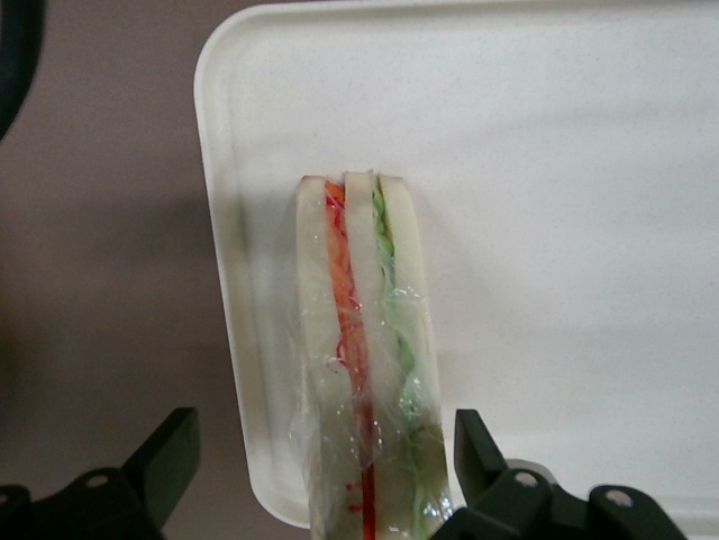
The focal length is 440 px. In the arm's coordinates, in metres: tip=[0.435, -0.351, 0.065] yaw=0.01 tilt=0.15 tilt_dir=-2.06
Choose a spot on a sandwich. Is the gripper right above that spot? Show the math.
Sandwich: at (375, 464)
Spot straight below the gripper: (330, 415)
Gap right in the image ≈ 0.018 m
Gap up in the image ≈ -0.004 m
Image right, in the arm's axes = (cos(yaw), sin(yaw)) = (cos(0.01), sin(0.01)) = (1.000, 0.010)
Image up, in the arm's axes = (-sin(yaw), cos(yaw)) = (-0.010, 1.000)
Move = gap right × image right + gap up × image up = 0.018 × (1.000, 0.010) + (-0.004) × (-0.010, 1.000) = (0.018, -0.004) m
Goal = tip + move = (0.435, -0.351) + (0.018, -0.004) = (0.453, -0.355) m
Length of the move = √(0.018² + (-0.004)²) = 0.018 m
Lined up (within 0.02 m)? 0.018 < 0.02, so yes
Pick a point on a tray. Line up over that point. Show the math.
Tray: at (547, 129)
Spot straight below the gripper: (330, 415)
Gap right in the image ≈ 0.090 m
Gap up in the image ≈ 0.102 m
Image right, in the arm's axes = (cos(yaw), sin(yaw)) = (cos(0.01), sin(0.01)) = (1.000, 0.010)
Image up, in the arm's axes = (-sin(yaw), cos(yaw)) = (-0.010, 1.000)
Move = gap right × image right + gap up × image up = 0.090 × (1.000, 0.010) + 0.102 × (-0.010, 1.000) = (0.089, 0.103) m
Goal = tip + move = (0.435, -0.351) + (0.089, 0.103) = (0.524, -0.248) m
Length of the move = √(0.089² + 0.103²) = 0.136 m
Lined up before the move (within 0.02 m)? 0.136 ≥ 0.02, so no
